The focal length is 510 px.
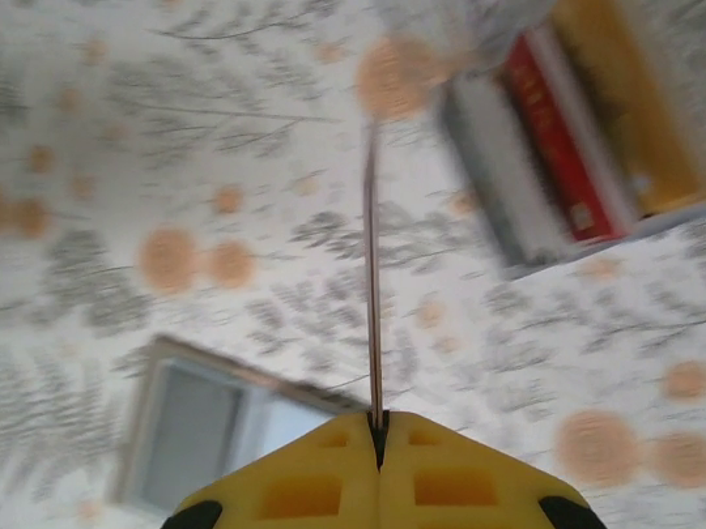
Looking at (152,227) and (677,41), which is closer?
(677,41)

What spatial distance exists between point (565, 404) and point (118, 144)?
0.30 metres

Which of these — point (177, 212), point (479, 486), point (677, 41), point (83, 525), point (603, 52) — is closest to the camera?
point (479, 486)

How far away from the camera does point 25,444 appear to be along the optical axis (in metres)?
0.34

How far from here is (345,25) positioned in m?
0.28

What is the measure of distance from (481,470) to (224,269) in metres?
0.25

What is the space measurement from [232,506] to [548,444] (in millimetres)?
237

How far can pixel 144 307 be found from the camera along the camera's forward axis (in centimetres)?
32.0

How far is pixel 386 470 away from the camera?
70 millimetres

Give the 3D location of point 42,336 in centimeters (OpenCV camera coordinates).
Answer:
(-20.2, 4.7, 34.0)

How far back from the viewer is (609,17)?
16.3 cm

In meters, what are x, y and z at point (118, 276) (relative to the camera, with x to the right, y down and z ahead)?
(-0.147, 0.007, 0.324)

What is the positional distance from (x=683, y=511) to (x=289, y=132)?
28.3 cm

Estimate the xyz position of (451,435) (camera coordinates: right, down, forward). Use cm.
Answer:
(1.6, 2.7, 8.1)

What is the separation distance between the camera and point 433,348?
27.5 centimetres

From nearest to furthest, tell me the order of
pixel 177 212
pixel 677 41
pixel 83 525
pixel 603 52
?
pixel 603 52, pixel 677 41, pixel 177 212, pixel 83 525

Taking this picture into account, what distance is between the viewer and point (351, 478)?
70 millimetres

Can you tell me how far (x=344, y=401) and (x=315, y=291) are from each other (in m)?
0.06

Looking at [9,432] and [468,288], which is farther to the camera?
[9,432]

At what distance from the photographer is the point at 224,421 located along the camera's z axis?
0.30 m

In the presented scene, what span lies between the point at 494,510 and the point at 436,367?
8.58 inches

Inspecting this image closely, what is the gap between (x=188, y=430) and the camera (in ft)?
1.00

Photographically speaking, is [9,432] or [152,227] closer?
[152,227]
